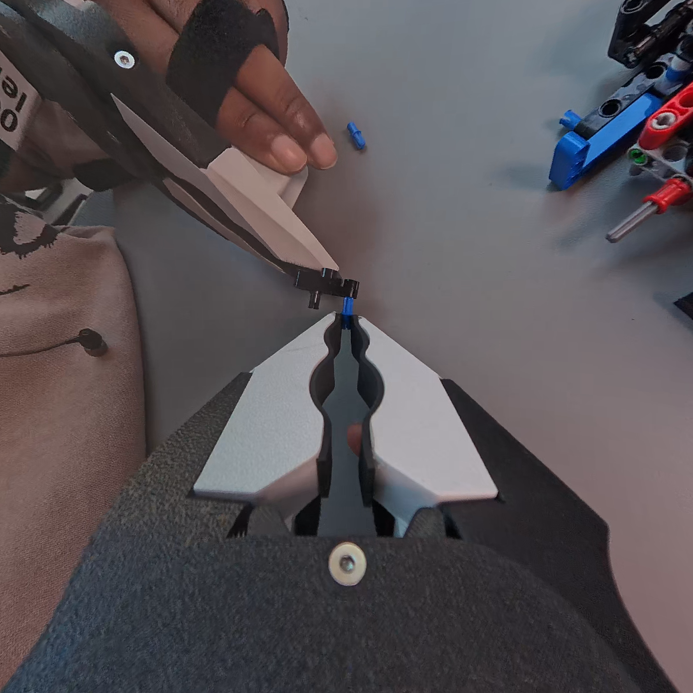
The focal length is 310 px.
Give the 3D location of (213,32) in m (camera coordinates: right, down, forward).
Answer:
(-0.047, -0.111, 0.111)

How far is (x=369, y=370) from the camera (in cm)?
10.1

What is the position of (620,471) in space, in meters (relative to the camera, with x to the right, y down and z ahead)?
(0.095, 0.043, 0.107)

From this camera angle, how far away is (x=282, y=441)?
0.075 m

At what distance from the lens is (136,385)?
22.2cm

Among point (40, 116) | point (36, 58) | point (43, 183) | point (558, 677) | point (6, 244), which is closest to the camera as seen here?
point (558, 677)

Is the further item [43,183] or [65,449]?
[43,183]

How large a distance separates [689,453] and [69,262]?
359 millimetres

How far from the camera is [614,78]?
0.122 m

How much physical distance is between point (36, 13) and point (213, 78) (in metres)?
0.051

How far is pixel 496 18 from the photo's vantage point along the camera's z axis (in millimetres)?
146

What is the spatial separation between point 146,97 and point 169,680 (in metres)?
0.149

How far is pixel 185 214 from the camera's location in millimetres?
238

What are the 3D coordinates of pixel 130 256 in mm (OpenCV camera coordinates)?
(-181, -76, 265)

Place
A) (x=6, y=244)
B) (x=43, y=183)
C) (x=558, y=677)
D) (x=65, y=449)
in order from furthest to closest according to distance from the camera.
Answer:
(x=43, y=183)
(x=6, y=244)
(x=65, y=449)
(x=558, y=677)

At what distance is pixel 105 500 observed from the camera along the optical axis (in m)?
0.189

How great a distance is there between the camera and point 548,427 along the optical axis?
0.118 m

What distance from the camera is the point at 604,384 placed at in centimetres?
11.2

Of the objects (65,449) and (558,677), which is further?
(65,449)

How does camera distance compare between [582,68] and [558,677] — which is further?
[582,68]

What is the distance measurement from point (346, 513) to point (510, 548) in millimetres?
109

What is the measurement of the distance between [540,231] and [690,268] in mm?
48
